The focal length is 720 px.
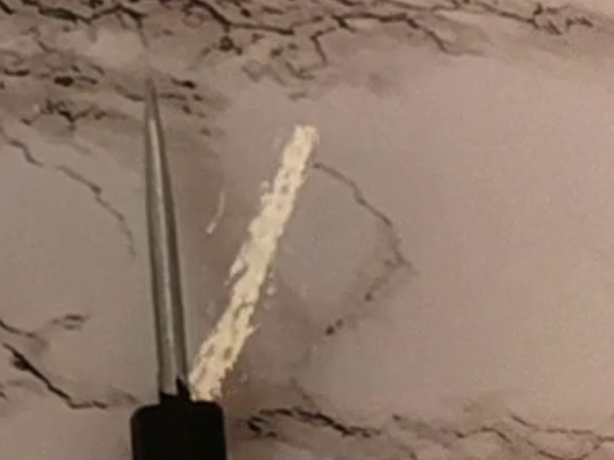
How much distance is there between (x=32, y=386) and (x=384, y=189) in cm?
6.5

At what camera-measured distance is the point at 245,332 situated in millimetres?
109

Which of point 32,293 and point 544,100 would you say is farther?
point 544,100

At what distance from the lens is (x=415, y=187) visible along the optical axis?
0.397ft

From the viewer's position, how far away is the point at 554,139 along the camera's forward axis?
12.8cm

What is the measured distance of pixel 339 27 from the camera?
0.422 ft

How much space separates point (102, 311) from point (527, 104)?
3.33 inches

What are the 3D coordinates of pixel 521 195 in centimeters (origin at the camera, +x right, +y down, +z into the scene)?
(3.8, -0.6, 12.4)

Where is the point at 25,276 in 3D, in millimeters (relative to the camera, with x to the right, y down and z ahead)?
(-44, 8, 107)

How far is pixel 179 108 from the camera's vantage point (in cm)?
11.9

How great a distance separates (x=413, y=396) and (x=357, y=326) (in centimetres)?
1.4

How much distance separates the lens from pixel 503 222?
12.1 centimetres

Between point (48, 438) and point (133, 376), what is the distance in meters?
0.016

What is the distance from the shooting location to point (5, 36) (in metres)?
0.119

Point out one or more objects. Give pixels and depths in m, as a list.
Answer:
- screwdriver [162, 243]: 0.112 m

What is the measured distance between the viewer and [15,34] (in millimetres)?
119
